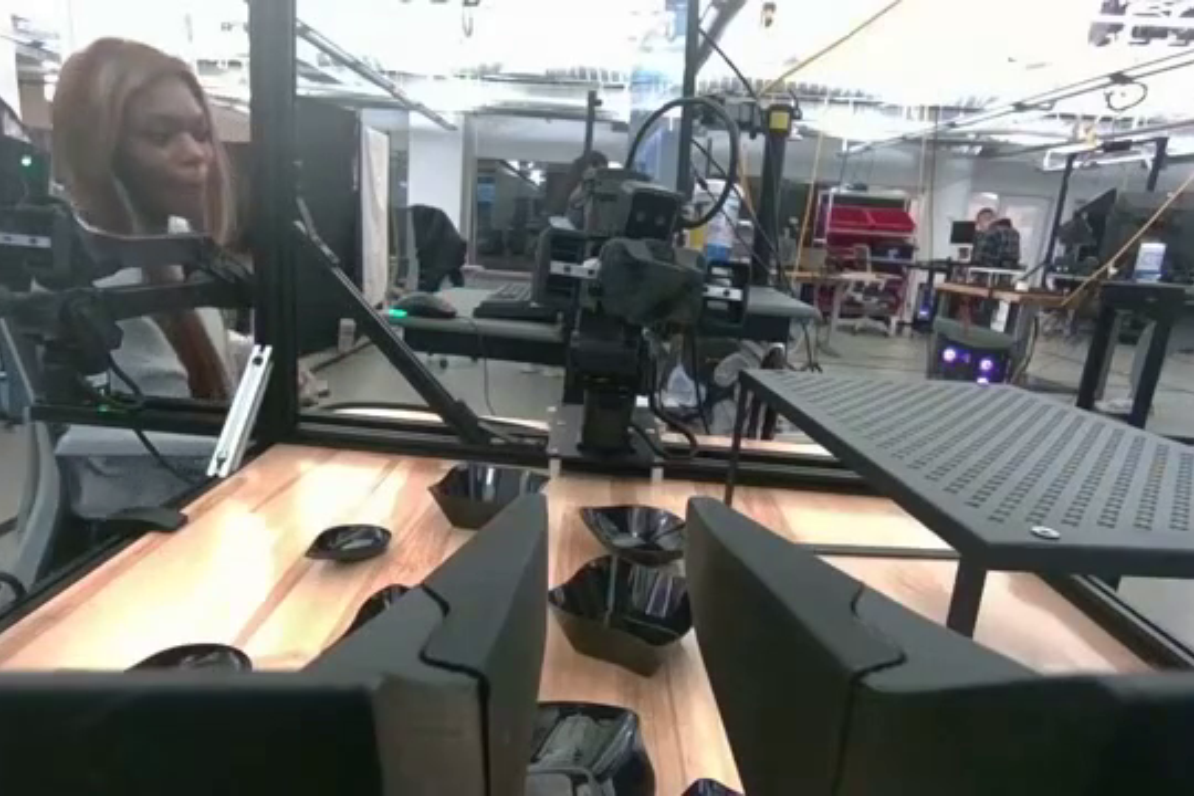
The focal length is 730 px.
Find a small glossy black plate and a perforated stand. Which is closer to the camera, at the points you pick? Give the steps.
Small glossy black plate: at (350, 542), depth: about 50.9 cm
Perforated stand: at (1051, 489), depth: about 34.9 cm
Comparison: 34.9 < 50.9
Closer to the camera: perforated stand
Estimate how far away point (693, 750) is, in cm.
35.0
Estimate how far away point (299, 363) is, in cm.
75.1
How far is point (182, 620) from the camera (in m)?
0.41
